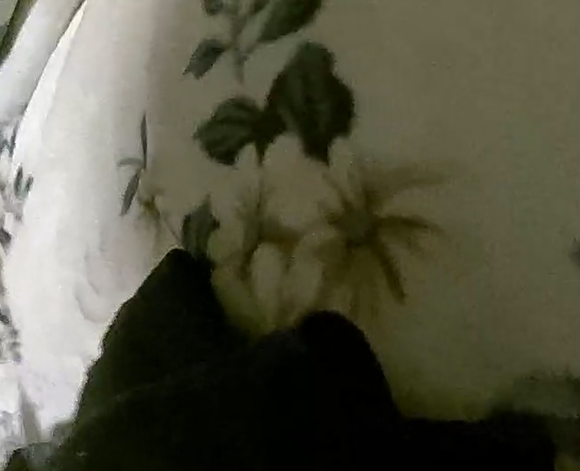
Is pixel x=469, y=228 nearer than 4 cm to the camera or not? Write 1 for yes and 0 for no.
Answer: 0
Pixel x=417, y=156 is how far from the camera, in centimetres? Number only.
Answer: 11.3
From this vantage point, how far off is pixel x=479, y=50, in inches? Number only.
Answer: 4.0
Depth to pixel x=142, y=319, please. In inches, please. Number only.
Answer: 7.0
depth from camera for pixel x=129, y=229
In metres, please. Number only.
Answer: 0.206
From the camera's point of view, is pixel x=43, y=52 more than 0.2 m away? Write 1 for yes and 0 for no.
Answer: 1
